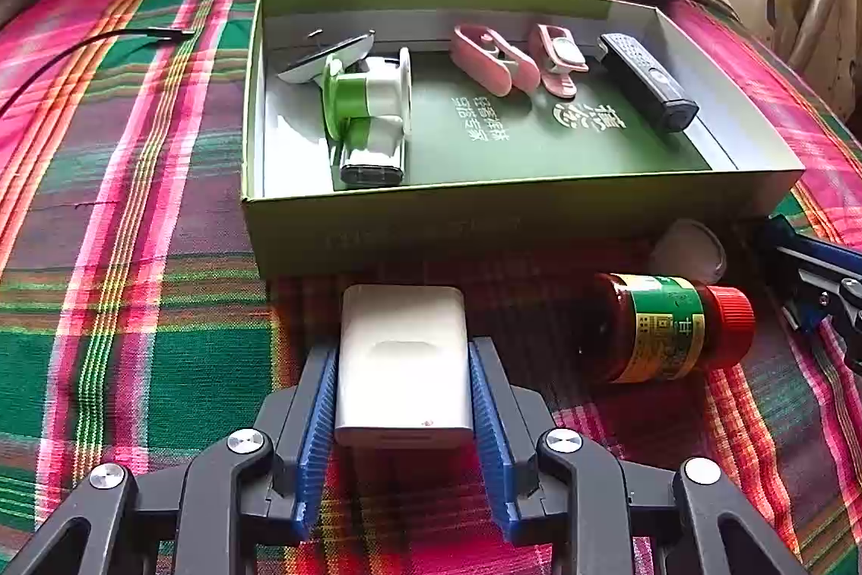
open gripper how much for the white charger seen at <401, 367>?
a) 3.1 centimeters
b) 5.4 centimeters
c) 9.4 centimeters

a

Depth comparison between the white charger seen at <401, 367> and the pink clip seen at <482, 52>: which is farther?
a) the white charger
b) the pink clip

b

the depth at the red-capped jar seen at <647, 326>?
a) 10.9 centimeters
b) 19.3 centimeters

a

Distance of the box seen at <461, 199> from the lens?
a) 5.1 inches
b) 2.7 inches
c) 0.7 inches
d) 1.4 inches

a

